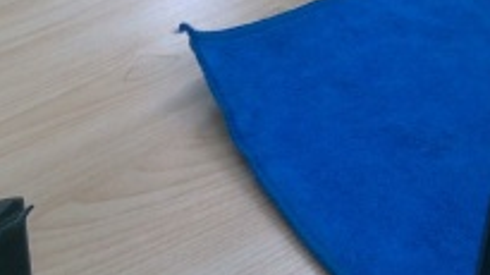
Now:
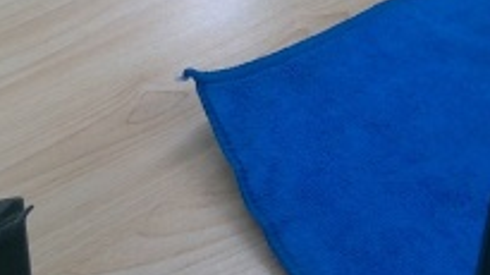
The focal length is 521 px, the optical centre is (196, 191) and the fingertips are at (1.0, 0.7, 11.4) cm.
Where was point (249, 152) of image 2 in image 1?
[236, 99]
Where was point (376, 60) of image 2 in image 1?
[344, 33]
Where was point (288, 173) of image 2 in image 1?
[269, 120]
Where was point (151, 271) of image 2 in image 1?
[150, 198]
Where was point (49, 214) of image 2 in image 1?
[55, 153]
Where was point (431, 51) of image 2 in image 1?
[392, 27]
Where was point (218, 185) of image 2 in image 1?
[209, 130]
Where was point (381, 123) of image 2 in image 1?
[349, 82]
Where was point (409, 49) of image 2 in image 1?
[374, 24]
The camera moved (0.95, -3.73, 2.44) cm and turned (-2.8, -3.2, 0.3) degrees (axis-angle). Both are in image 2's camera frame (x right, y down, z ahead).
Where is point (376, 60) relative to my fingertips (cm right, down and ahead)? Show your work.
In image 1: (344, 33)
Lens distortion: small
Without the rotation = (344, 33) rotated by (2.8, 3.2, -0.3) degrees = (378, 1)
Disparity in y = 1 − 60 = -59 px
Pixels from centre = 1 − 191 = -190 px
Depth = (focal length × move down − pixels from centre × move ahead) ÷ disparity = (521 × (-3.73) − (-190) × 2.44) ÷ (-59) = (-1943.33 − (-463.6)) ÷ (-59) = -1479.73 ÷ (-59) = 25.1 cm
Right of the camera = (x − centre x) × depth ÷ focal length = (376 − 196) × 25.1 ÷ 521 = 8.7 cm
Down from the camera = (y − centre y) × depth ÷ focal length = (60 − 191) × 25.1 ÷ 521 = -6.3 cm
From the fingertips = (right, down, depth) − fingertips = (8.7, -6.3, 25.1) − (1.0, 0.7, 11.4) = (7.7, -7.0, 13.7) cm
Between the fingers? no
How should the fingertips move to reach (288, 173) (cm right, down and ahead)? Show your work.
In image 1: (269, 120)
Lens distortion: small
Without the rotation = (269, 120) rotated by (2.8, 3.2, -0.3) degrees = (299, 93)
Disparity in y = 93 − 173 = -80 px
Pixels from centre = 93 − 191 = -98 px
Depth = (focal length × move down − pixels from centre × move ahead) ÷ disparity = (521 × (-3.73) − (-98) × 2.44) ÷ (-80) = (-1943.33 − (-239.12)) ÷ (-80) = -1704.21 ÷ (-80) = 21.3 cm
Right of the camera = (x − centre x) × depth ÷ focal length = (288 − 196) × 21.3 ÷ 521 = 3.8 cm
Down from the camera = (y − centre y) × depth ÷ focal length = (173 − 191) × 21.3 ÷ 521 = -0.7 cm
From the fingertips = (right, down, depth) − fingertips = (3.8, -0.7, 21.3) − (1.0, 0.7, 11.4) = (2.8, -1.4, 9.9) cm
Between the fingers? no
